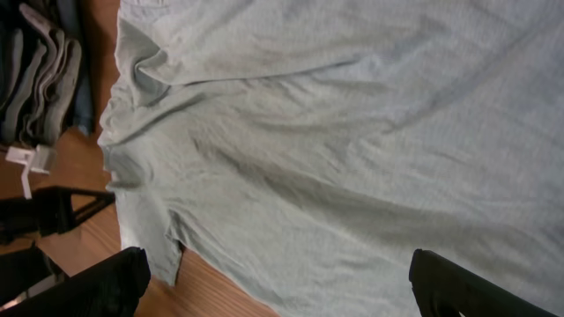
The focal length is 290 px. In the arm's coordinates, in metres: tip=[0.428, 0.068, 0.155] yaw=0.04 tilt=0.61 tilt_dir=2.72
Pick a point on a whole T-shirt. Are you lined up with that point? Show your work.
Whole T-shirt: at (331, 137)
Where the gripper would land, going straight down: (388, 171)
Offset right in the image ≈ -0.051 m
Offset up in the image ≈ 0.025 m
Image right, in the arm's axes = (cos(yaw), sin(yaw)) = (cos(0.04), sin(0.04)) = (0.999, 0.040)
Image up, in the arm's axes = (-sin(yaw), cos(yaw)) = (-0.040, 0.999)
Move = offset right × image right + offset up × image up = -0.051 × (0.999, 0.040) + 0.025 × (-0.040, 0.999) = (-0.052, 0.023) m
Goal = tip + move = (0.428, 0.068) + (-0.052, 0.023) = (0.376, 0.091) m
Distance to move = √((-0.052)² + 0.023²) = 0.057 m
Lined up (within 0.02 m)? 0.057 ≥ 0.02, so no
